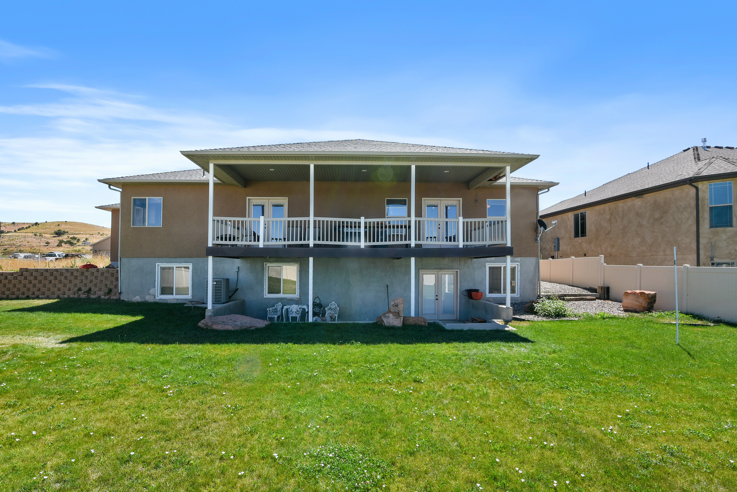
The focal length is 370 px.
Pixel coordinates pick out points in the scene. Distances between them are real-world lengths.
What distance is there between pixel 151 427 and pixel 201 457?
3.61 feet

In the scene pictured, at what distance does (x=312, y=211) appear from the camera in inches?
470

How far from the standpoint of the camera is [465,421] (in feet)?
16.4

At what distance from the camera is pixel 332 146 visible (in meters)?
13.6

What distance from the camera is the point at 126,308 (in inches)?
522

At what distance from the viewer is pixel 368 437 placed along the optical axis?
4518 millimetres

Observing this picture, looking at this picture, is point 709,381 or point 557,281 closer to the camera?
point 709,381

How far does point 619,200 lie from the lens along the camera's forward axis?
2074cm

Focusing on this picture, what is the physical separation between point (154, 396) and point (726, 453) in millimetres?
7585

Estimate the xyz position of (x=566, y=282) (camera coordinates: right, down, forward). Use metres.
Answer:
(10.93, 2.01, 20.46)

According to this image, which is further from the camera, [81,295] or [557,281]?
[557,281]

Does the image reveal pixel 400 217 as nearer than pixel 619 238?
Yes

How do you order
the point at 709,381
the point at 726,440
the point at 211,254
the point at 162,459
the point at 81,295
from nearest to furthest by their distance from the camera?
the point at 162,459 < the point at 726,440 < the point at 709,381 < the point at 211,254 < the point at 81,295

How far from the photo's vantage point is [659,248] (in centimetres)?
1808

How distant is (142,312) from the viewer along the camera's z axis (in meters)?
12.7

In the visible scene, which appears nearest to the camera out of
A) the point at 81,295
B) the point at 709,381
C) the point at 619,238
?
the point at 709,381

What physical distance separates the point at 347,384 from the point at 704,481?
4575 millimetres

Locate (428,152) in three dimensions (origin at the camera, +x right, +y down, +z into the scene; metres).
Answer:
(1.94, -3.01, 11.92)

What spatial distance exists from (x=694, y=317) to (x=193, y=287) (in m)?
19.1

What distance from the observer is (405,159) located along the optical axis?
1220 cm

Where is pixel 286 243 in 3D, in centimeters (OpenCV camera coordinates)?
(-280, -8, 1239)

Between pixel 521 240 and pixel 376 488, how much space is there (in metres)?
14.4

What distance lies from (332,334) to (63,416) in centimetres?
608
